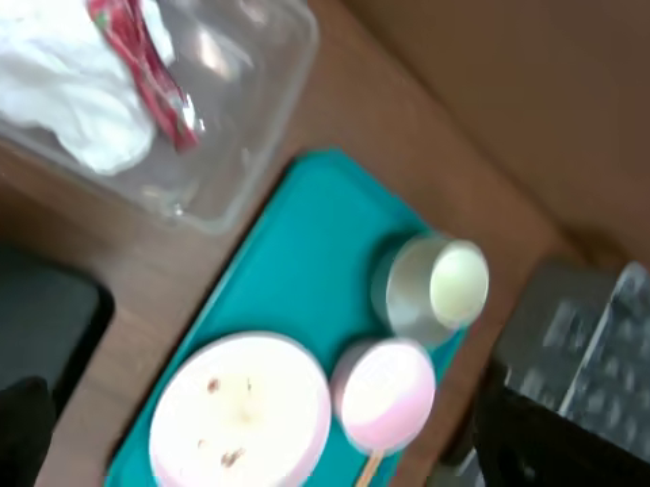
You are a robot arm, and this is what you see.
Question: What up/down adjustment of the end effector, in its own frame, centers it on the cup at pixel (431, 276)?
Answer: Down 13.6 centimetres

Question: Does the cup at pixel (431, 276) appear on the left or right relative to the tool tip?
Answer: Right

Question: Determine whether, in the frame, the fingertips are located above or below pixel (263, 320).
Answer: Below

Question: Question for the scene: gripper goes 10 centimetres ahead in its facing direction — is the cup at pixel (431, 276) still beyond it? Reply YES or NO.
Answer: YES

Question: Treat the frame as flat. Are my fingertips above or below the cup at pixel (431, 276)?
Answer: Below

